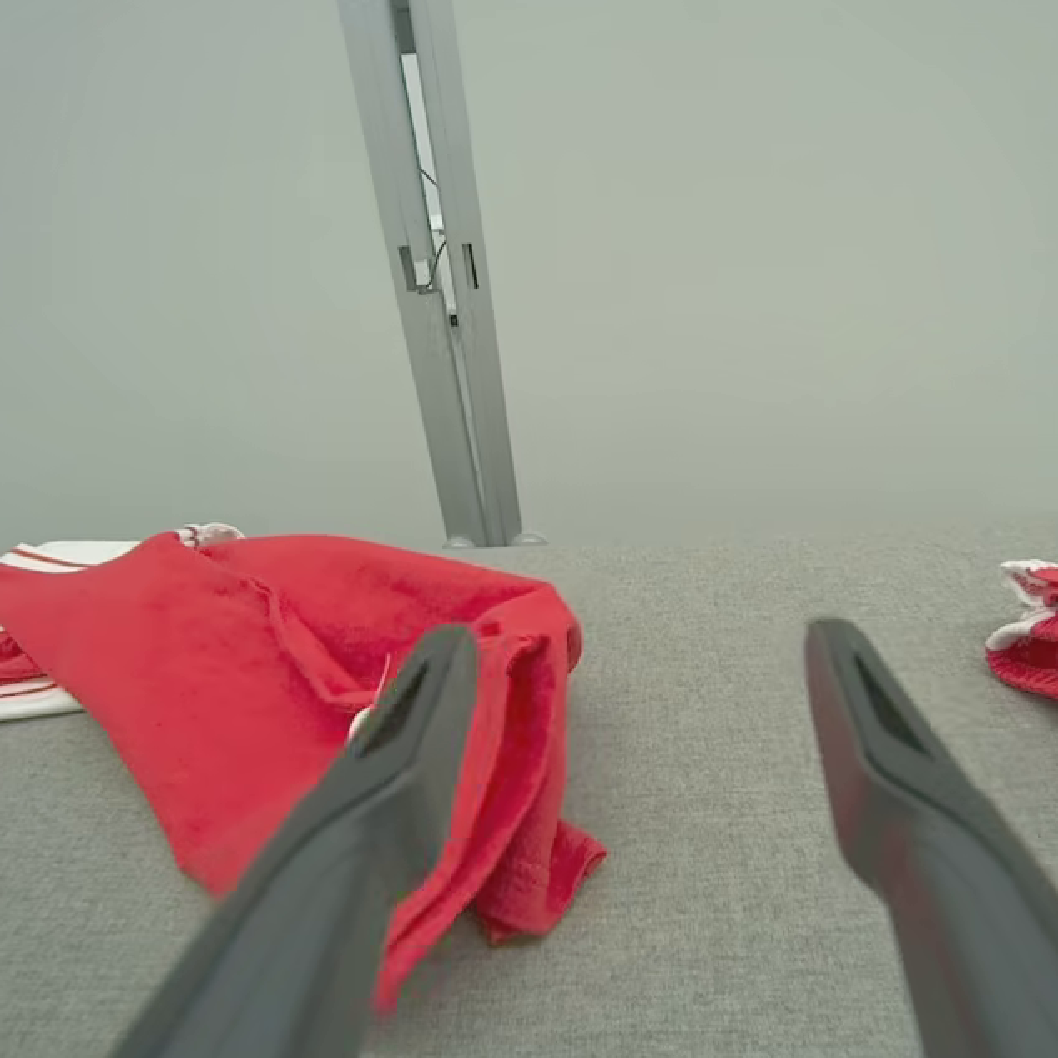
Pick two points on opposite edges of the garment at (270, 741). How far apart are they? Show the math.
Physical span ≈ 13.6 cm
Edge pixels: (185, 871), (398, 548)
Span in pixels = sqrt((398 - 185)^2 + (871 - 548)^2) = 387 px
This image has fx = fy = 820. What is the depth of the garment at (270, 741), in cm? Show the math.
Depth = focal length * physical span / span in pixels = 820 * 13.6 / 387 = 28.8 cm
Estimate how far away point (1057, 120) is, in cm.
61.5
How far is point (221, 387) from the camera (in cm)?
73.7
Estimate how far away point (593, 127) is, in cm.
63.0
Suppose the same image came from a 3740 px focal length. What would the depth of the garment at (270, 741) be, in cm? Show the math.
Depth = focal length * physical span / span in pixels = 3740 * 13.6 / 387 = 131.4 cm
